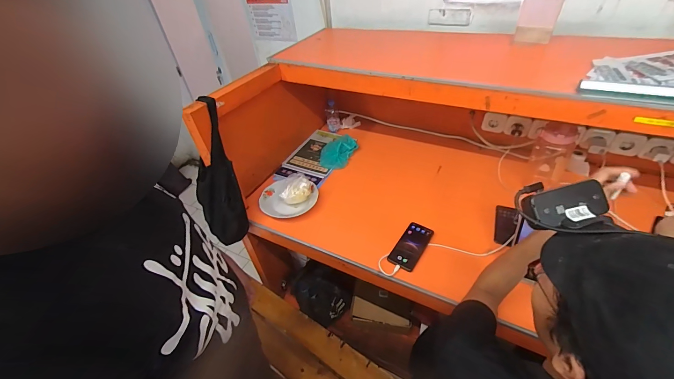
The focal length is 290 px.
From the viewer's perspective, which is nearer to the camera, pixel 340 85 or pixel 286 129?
pixel 340 85

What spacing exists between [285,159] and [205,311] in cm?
86.2

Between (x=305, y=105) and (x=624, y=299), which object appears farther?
(x=305, y=105)

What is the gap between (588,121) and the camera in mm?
688

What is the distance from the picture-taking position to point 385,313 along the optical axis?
4.291 ft

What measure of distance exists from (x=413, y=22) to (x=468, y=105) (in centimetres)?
57.9

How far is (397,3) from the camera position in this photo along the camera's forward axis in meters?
1.18

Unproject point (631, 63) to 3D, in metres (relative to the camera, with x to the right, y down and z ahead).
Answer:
(0.742, -0.317, 0.732)

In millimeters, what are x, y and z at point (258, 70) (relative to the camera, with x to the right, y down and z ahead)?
(-264, -400, 977)

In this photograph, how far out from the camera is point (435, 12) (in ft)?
3.60

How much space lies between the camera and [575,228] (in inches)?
14.37

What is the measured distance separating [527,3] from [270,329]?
4.368 ft

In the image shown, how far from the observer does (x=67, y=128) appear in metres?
0.36

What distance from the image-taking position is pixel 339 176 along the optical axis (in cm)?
115.1

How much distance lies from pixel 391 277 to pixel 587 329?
1.737 feet

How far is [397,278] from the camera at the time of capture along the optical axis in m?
0.80

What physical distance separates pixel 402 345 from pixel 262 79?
126.2cm

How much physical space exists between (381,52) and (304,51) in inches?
12.68

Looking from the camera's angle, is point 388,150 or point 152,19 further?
point 152,19

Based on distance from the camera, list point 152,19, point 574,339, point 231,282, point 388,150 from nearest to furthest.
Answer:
point 574,339
point 231,282
point 388,150
point 152,19

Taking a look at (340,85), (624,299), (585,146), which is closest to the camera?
(624,299)

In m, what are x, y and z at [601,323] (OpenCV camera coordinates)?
(0.258, 0.130, 0.283)

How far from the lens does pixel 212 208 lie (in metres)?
0.96
